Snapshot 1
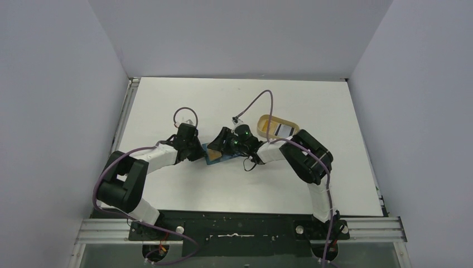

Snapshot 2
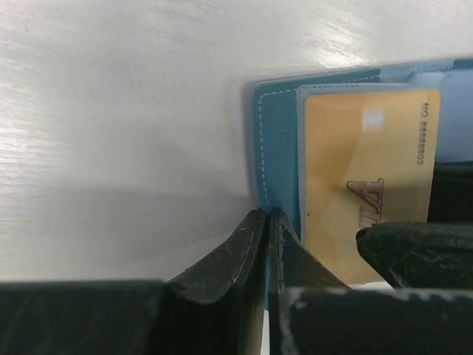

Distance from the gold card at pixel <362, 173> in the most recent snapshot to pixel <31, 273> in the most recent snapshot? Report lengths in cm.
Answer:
12.6
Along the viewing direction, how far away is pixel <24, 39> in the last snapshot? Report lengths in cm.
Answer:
10.9
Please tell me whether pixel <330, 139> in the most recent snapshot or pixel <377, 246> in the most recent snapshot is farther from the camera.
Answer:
pixel <330, 139> in the most recent snapshot
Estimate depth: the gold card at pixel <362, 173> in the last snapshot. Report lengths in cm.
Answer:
14.2
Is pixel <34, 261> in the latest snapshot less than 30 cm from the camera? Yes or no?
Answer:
Yes.
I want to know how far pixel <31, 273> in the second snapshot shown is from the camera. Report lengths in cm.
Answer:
13.4
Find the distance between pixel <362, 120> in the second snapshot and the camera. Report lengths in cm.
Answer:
13.5
